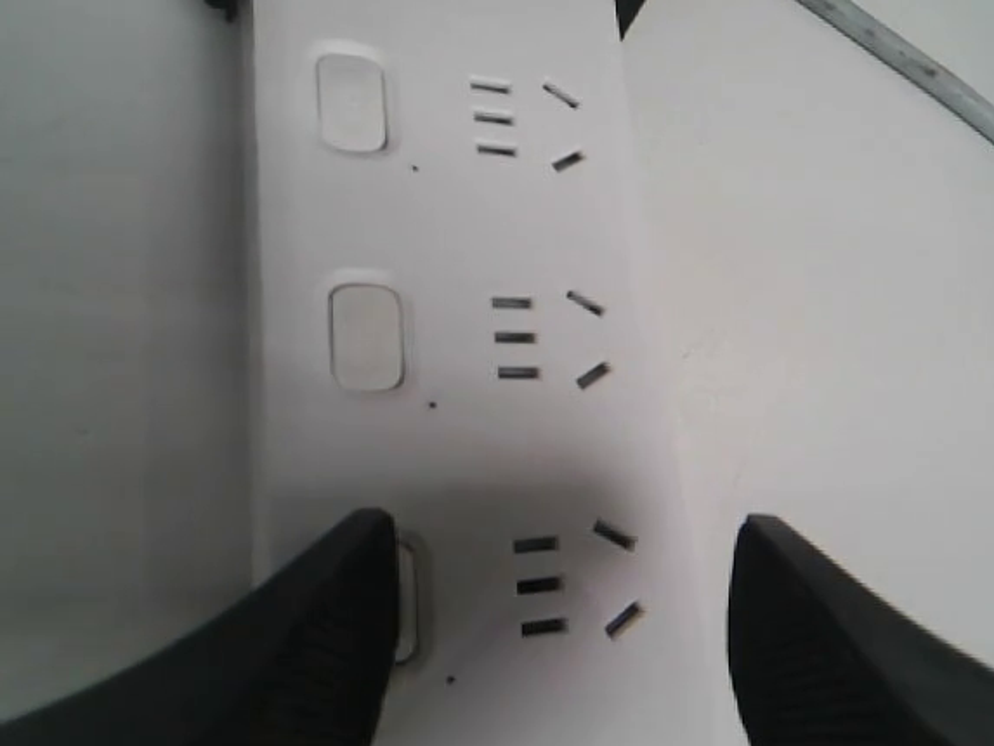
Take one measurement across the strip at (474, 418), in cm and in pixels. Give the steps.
Real size ≈ 7.1 cm
Edge pixels: (254, 455), (651, 390)
Size in the image = sqrt((651 - 254)^2 + (455 - 390)^2) = 402 px
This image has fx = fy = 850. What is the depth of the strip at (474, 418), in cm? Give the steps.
Depth = focal length * real size / size in the image = 850 * 7.1 / 402 = 15.0 cm
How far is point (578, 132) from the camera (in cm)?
17.0
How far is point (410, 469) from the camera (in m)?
0.139
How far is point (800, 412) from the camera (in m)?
0.213
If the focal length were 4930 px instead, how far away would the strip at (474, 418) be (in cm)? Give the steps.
Depth = focal length * real size / size in the image = 4930 * 7.1 / 402 = 87.1 cm
